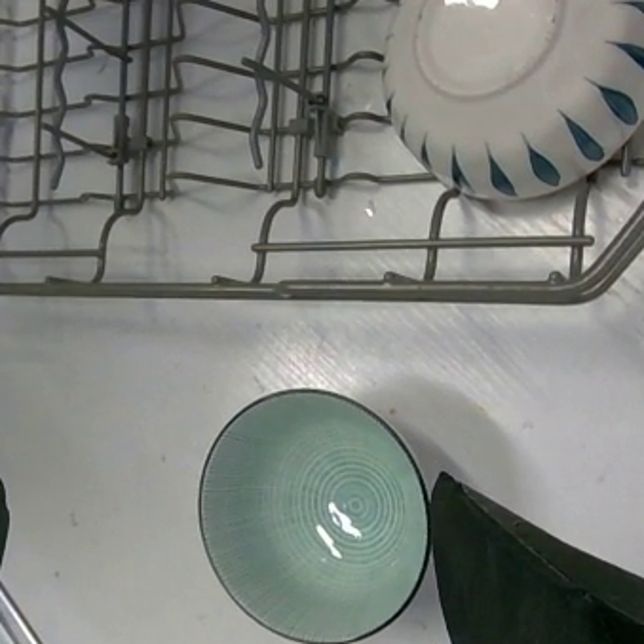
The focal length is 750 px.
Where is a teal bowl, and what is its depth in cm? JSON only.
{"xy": [312, 491], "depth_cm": 37.4}
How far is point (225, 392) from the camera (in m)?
0.421
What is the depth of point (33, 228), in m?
0.492
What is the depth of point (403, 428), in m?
0.368
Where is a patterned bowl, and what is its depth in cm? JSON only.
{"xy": [523, 54], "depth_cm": 27.2}
